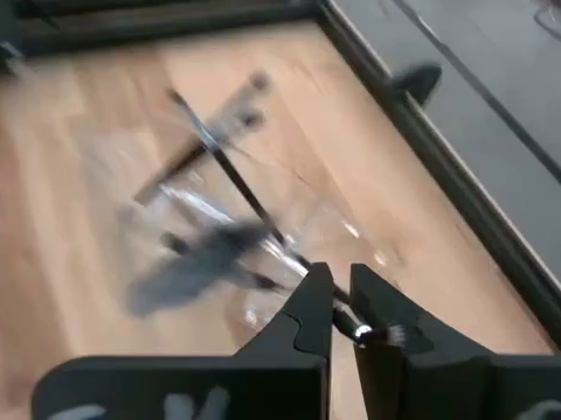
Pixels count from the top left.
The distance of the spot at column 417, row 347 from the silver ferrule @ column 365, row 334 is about 2.1 cm.
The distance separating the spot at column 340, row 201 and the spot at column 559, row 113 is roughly 215.9 cm.
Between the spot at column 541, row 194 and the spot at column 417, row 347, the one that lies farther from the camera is the spot at column 541, row 194.
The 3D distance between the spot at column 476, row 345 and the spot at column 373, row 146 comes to 31.7 cm.
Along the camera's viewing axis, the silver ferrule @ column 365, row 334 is 8.0 cm out.
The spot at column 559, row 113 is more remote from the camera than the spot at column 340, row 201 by 155.9 cm.
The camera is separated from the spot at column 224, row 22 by 40.5 cm.
